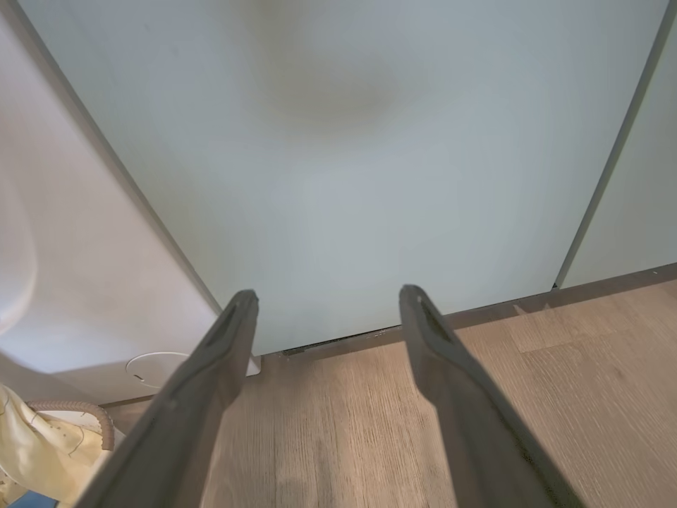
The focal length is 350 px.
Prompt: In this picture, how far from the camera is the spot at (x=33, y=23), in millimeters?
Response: 180

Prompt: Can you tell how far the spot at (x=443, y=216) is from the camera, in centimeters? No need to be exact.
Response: 34

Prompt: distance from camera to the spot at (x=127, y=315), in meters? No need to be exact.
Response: 0.37

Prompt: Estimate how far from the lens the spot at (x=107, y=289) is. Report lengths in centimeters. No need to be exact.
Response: 34

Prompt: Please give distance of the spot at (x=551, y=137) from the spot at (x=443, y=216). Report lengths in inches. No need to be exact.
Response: 4

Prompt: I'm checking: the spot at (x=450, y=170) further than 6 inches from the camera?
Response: Yes

